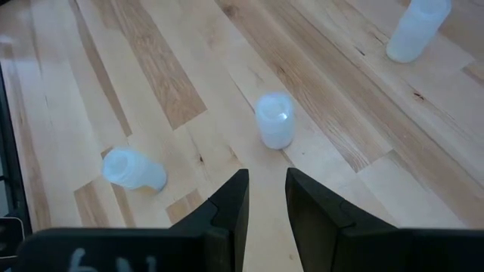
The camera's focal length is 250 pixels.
**Could a parallel gripper set to 1 centimeter close around the small translucent pale bluish-white bottle @ (274, 109)?
Options: No | Yes**
No

